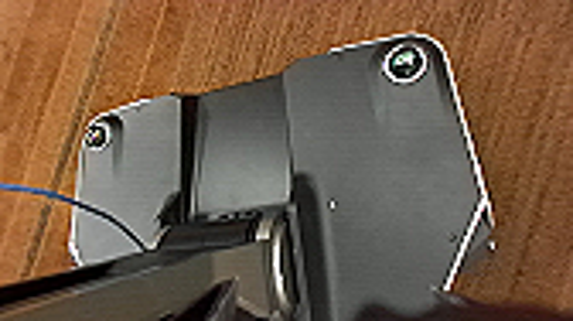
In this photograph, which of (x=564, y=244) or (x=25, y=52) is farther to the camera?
(x=25, y=52)

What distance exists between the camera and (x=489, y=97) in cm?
62.2

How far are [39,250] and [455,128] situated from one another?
116.8cm

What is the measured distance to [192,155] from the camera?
53.2cm

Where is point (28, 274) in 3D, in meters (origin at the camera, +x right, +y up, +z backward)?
(-0.794, -0.355, -0.950)

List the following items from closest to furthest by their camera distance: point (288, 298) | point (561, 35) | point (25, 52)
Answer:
point (288, 298), point (561, 35), point (25, 52)

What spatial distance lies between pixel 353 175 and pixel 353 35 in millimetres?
454

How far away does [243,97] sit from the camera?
53.6cm

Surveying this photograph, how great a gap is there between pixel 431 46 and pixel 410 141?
0.135 m

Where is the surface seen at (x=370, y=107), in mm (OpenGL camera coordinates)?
(116, 73, -424)

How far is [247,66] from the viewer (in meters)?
0.805

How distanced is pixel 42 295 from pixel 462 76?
73.1 cm

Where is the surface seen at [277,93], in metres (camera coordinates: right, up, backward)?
(-0.013, 0.111, -0.514)

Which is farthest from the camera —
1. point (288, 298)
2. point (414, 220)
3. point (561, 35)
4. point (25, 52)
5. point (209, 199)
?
point (25, 52)

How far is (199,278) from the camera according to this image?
0.238m

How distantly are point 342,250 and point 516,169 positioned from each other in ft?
1.436

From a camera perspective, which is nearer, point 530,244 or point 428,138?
point 428,138

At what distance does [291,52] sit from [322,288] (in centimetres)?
57.9

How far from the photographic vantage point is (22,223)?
0.983m

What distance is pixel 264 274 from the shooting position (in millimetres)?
320

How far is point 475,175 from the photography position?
1.208ft

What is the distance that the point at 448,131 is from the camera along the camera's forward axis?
0.390m

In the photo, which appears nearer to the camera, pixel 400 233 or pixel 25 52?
pixel 400 233
